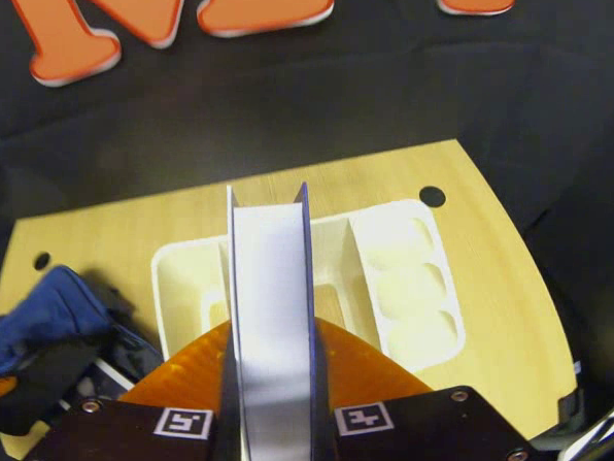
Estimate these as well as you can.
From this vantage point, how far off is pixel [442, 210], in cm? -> It's roughly 60.0 cm from the lens.
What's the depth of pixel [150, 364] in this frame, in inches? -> Pixel [150, 364] sits about 15.8 in away.
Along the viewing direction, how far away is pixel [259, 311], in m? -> 0.116 m.
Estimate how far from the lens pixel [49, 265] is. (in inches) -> Looks like 21.4 in.
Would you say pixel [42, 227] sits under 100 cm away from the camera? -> Yes
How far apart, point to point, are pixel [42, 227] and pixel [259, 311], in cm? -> It's about 75.5 cm.
